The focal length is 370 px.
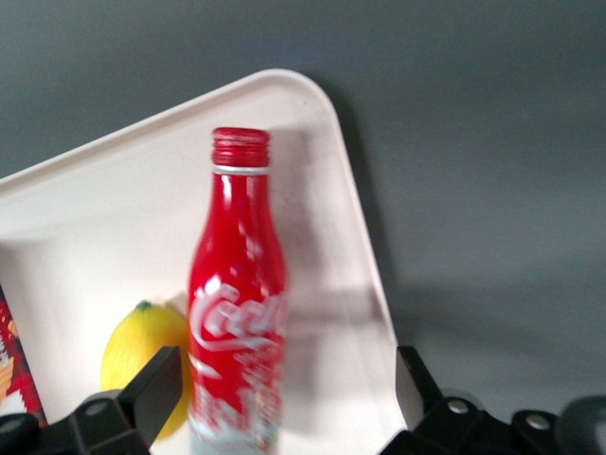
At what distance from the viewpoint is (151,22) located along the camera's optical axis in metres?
0.220

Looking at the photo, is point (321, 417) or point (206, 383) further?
point (321, 417)

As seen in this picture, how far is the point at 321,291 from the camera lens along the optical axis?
215 mm

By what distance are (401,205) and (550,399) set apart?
131 millimetres

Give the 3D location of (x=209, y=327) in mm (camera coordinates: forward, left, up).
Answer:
(175, 47, -48)

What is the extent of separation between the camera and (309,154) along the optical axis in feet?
0.670

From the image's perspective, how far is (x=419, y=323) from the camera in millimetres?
205

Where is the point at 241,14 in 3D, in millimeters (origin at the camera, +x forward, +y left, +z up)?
(204, 37, 120)

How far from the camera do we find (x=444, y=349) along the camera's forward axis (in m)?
0.204

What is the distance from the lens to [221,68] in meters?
0.213

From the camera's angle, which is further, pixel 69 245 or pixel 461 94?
pixel 69 245

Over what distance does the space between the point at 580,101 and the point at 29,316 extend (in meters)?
0.384

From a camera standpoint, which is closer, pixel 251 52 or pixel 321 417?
pixel 251 52

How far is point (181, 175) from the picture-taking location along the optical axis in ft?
0.750

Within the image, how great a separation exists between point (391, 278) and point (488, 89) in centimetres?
10.9

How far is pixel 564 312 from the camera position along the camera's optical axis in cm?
18.5

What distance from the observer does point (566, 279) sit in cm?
18.3

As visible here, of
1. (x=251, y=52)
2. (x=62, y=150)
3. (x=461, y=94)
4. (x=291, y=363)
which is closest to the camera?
(x=461, y=94)

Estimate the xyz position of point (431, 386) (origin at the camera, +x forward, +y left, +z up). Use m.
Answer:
(0.108, -0.037, -0.047)

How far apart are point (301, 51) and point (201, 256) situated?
0.122 m

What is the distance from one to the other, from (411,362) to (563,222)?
11.8 centimetres

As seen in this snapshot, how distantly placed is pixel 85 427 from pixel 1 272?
26.7cm

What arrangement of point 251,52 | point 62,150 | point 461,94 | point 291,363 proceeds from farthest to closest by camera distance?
point 62,150
point 291,363
point 251,52
point 461,94
